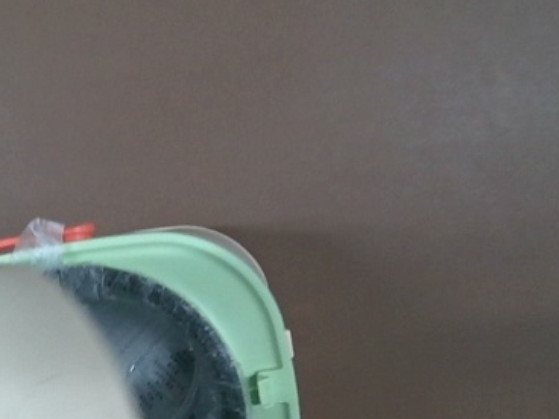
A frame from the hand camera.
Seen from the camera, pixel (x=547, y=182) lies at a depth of 17 inches.
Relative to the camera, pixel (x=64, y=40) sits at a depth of 17 inches.
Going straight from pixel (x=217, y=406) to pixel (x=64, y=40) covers 12 inches.
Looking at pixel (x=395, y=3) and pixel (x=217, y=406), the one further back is pixel (x=395, y=3).
